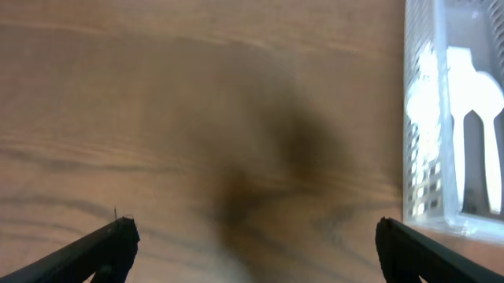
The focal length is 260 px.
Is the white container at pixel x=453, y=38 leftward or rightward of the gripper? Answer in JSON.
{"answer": "right"}
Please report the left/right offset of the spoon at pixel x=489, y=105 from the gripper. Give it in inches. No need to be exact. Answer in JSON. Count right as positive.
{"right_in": 11}
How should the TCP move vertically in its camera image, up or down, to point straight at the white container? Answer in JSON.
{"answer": "up"}
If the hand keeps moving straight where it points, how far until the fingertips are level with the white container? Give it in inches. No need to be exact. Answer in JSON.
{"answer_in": 11}
